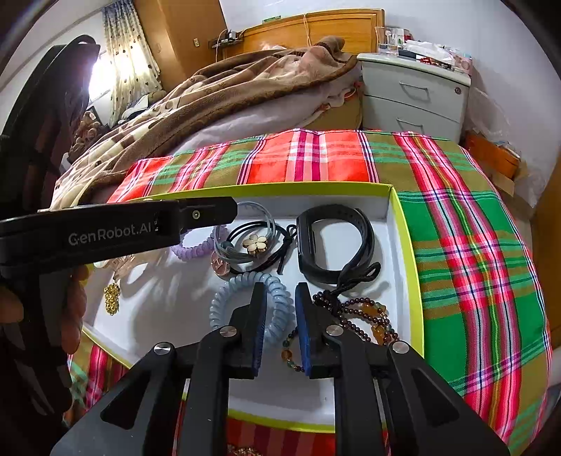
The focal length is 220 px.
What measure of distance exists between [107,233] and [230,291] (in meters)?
0.10

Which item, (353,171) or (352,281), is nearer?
(352,281)

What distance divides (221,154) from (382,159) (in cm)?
20.4

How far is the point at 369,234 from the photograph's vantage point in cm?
13.6

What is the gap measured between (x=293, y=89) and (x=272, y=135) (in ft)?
1.06

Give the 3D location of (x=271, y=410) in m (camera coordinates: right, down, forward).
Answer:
(-0.004, 0.098, 0.092)

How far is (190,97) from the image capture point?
0.78m

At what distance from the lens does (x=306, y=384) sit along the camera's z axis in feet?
0.33

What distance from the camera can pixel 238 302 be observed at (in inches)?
5.43

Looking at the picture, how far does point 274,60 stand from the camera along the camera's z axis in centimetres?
78.2

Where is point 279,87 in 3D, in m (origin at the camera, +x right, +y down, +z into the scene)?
(0.000, -0.405, 0.492)

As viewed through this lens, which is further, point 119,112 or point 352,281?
point 119,112

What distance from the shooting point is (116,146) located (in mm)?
630

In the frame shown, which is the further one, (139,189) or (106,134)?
(106,134)

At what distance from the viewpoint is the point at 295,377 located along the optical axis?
0.338ft

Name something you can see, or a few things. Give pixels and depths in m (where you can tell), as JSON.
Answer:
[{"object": "flower hair tie", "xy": [254, 244]}, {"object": "gold brooch", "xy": [111, 298], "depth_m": 0.157}, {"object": "black wristband", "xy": [333, 246], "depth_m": 0.154}, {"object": "light blue coil tie", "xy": [242, 302]}, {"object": "bead bracelet", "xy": [365, 312]}]

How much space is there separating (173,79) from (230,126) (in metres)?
1.85

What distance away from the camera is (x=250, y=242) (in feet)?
0.49
